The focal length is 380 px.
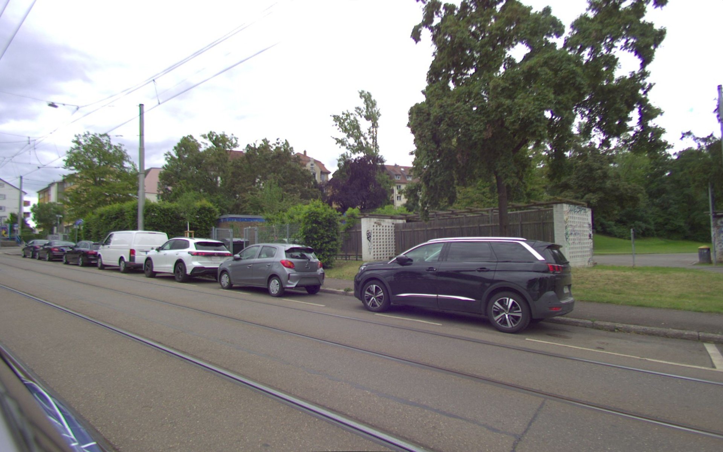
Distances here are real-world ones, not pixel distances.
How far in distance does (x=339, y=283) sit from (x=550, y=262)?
7610 millimetres

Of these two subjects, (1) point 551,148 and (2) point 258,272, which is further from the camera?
(1) point 551,148

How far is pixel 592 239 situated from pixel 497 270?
44.2 ft

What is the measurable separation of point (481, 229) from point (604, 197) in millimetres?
25490

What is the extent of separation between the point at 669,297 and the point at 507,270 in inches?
210

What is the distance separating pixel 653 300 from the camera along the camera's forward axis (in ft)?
28.5

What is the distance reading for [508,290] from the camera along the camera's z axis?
6.67 meters

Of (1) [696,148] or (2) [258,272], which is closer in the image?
(2) [258,272]

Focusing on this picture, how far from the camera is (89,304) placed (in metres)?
8.69

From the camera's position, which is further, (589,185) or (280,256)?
(589,185)

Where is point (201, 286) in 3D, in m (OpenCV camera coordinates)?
(-5.44, 2.11, 13.21)

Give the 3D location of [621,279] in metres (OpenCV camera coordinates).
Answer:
(7.61, 1.52, 10.77)

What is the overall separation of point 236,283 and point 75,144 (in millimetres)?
35656

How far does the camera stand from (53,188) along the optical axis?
7032 centimetres

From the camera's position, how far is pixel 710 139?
16.8 m

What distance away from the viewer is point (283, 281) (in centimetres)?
1020

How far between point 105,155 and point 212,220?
19.4 m

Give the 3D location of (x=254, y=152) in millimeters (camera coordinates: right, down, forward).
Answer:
(-12630, -8755, 46677)

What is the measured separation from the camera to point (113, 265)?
59.0 feet

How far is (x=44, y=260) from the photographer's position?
25.5 metres

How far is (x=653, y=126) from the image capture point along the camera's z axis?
10.6m

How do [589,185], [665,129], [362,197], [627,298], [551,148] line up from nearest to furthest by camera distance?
[627,298], [665,129], [551,148], [589,185], [362,197]

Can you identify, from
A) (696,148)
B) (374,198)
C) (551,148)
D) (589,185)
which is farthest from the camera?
(374,198)
